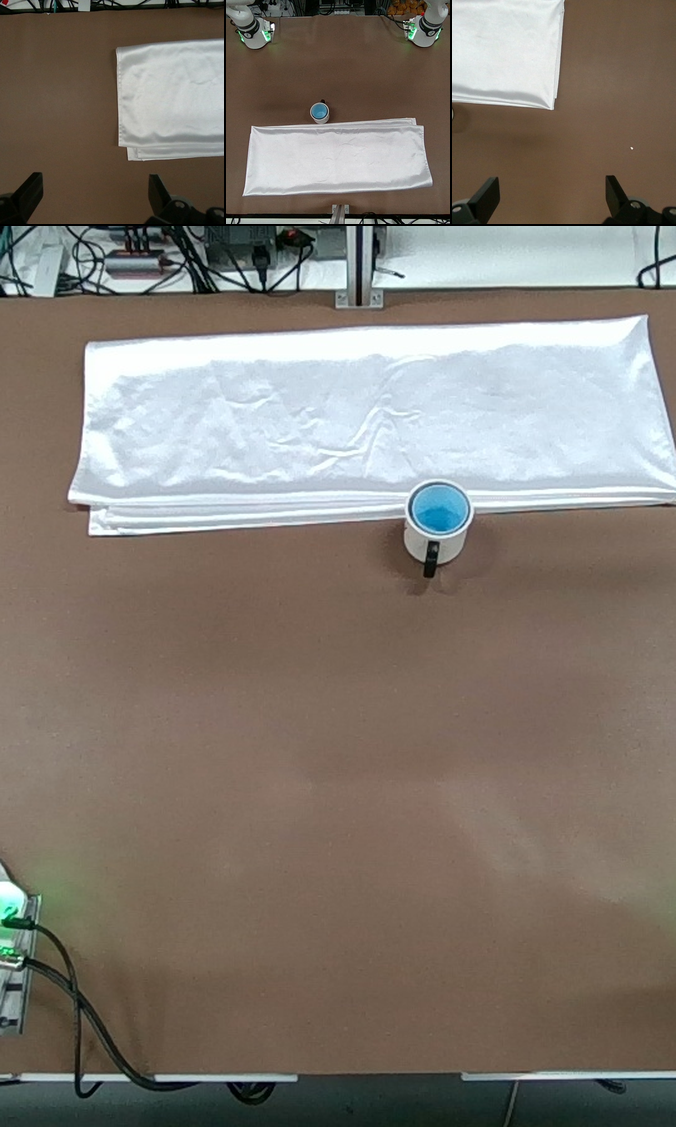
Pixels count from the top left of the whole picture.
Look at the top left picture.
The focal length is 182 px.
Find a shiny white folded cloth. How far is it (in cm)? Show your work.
Pixel: (189, 98)
Edge pixels: (184, 41), (191, 157)
Apparent size = √((191 − 184)² + (157 − 41)²) = 116 px
Actual size ≈ 35.8 cm
Depth = focal length × actual size / apparent size = 182 × 35.8 / 116 = 56.2 cm
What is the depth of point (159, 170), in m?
0.571
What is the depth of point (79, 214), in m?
0.590
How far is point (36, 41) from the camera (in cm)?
58.7
